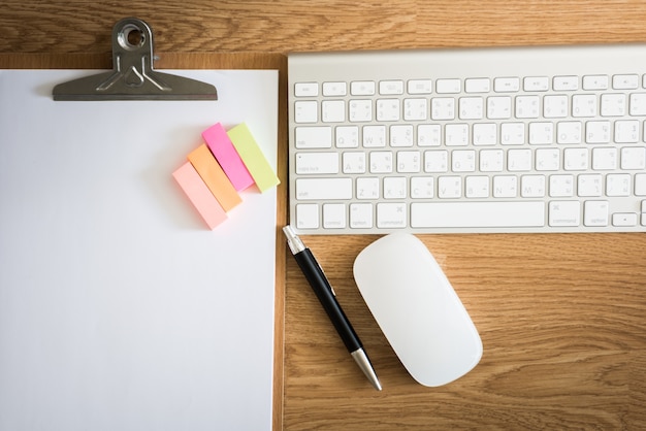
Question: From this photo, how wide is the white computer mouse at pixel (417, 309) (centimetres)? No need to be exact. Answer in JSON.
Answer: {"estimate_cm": 6}

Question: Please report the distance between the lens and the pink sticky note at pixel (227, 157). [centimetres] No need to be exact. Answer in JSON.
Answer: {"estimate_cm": 59}

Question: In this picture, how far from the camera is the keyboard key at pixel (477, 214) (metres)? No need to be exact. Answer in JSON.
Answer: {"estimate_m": 0.58}

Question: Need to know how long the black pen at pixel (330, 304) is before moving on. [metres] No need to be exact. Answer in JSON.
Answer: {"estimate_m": 0.13}

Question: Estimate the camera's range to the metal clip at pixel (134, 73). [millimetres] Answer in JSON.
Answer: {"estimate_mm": 592}

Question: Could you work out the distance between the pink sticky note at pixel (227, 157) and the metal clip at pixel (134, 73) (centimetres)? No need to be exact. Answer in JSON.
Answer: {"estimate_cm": 9}

